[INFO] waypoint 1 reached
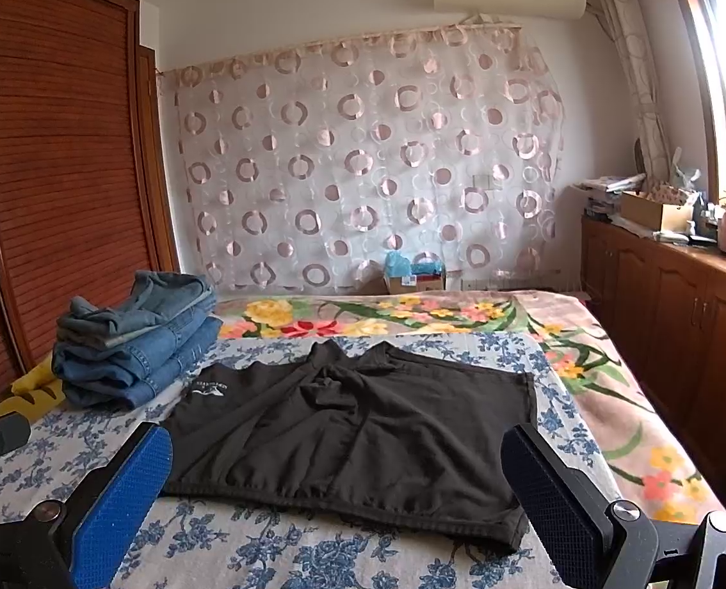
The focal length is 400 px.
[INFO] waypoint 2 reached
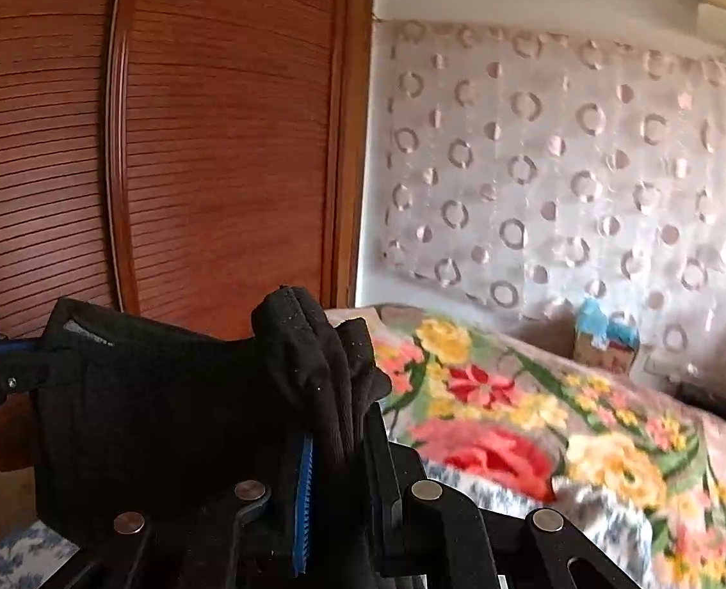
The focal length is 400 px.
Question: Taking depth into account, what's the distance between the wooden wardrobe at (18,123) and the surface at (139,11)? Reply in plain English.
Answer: Approximately 340 mm.

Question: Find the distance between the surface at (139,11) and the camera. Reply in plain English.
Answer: It's about 588 mm away.

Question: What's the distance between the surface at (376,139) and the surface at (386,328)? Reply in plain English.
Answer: roughly 1333 mm

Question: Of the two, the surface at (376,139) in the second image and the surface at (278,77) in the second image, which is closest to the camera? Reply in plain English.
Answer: the surface at (278,77) in the second image

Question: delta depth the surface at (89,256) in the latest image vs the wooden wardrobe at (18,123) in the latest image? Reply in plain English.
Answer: 210 mm behind.

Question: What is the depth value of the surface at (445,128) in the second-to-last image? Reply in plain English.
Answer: Approximately 1991 mm.

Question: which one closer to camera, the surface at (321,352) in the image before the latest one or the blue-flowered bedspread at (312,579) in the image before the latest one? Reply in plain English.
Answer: The blue-flowered bedspread at (312,579) in the image before the latest one is closer.

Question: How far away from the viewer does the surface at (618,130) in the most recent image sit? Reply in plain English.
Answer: Around 1416 mm.

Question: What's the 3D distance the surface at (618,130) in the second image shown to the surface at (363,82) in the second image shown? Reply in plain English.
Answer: Around 1333 mm, point to point.

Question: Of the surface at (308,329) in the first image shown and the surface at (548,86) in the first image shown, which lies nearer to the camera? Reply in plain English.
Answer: The surface at (308,329) in the first image shown, by the look of it.

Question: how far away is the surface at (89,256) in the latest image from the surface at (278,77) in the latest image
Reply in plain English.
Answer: Best guess: 672 mm.

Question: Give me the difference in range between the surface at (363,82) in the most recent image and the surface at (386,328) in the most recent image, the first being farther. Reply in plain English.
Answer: 721 mm.

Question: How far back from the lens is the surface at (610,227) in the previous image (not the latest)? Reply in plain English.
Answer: Roughly 1679 mm from the viewpoint.

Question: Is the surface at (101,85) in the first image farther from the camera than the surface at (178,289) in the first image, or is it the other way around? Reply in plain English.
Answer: Farther: the surface at (101,85) in the first image

